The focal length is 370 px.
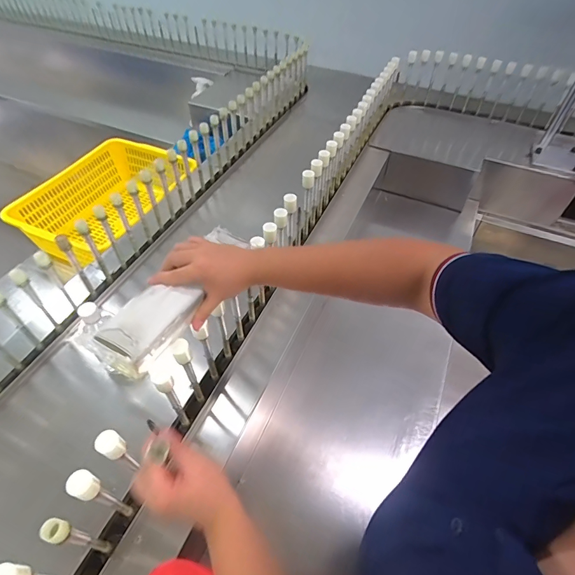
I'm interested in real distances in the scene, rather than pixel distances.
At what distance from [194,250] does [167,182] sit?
1.684 ft

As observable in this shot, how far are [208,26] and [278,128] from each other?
537 mm

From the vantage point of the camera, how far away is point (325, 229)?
1.46 meters

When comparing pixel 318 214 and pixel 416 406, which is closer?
pixel 416 406

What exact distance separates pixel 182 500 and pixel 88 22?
2081 millimetres

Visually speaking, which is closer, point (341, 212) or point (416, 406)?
point (416, 406)

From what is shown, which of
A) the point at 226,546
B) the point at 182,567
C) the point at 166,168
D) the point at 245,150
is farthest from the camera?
the point at 245,150

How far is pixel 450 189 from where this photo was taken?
1284mm

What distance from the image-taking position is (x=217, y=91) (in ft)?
5.24

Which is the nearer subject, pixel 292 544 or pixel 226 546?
pixel 226 546

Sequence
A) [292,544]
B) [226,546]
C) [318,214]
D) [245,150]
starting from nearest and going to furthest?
1. [226,546]
2. [292,544]
3. [318,214]
4. [245,150]

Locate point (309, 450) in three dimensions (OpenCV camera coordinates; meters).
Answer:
(0.052, 0.385, 0.883)

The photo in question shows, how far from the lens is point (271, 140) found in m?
1.34

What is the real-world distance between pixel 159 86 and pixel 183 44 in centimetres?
31.3

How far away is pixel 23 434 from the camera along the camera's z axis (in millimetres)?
780

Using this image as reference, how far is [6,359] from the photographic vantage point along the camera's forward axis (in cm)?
69.9

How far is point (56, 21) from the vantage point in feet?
5.84

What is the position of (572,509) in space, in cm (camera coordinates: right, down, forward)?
(15.3, 11.9, 20.1)

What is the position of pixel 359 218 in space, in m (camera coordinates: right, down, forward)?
(0.272, -0.260, 1.411)

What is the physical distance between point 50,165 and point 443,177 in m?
2.04

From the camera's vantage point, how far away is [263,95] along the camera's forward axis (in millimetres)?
1182

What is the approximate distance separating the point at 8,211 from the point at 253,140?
728 mm

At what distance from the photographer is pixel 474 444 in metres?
0.32
